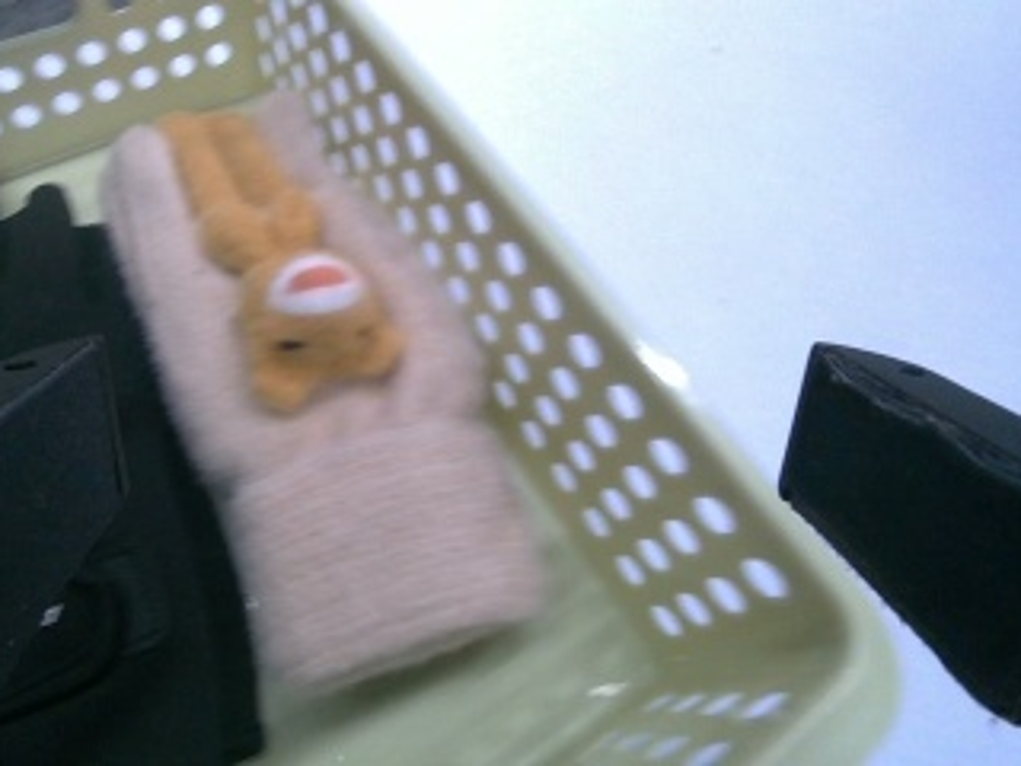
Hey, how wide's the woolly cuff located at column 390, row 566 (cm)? Roughly 6.7 centimetres
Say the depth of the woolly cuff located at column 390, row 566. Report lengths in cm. Roughly 16.1 centimetres
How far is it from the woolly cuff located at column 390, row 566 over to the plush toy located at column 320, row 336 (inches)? Roughly 2.3 inches
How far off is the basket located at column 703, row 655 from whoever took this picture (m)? Roughly 0.171 metres
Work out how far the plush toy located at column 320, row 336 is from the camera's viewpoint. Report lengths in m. Roughly 0.174 metres
